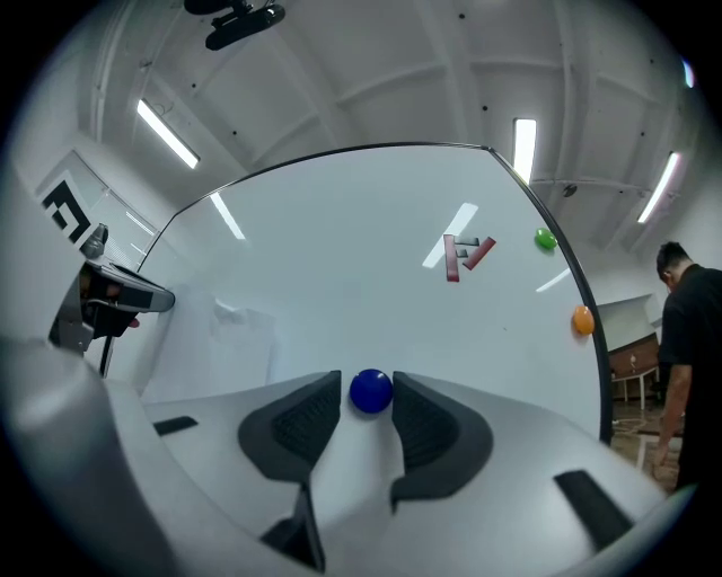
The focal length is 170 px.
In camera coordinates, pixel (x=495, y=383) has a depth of 9.4 cm.
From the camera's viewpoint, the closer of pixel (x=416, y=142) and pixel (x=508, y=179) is pixel (x=508, y=179).
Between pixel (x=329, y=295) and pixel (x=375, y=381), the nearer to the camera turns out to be pixel (x=375, y=381).
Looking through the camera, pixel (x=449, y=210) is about 18.5 cm away.
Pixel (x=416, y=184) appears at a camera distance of 22.3 cm.
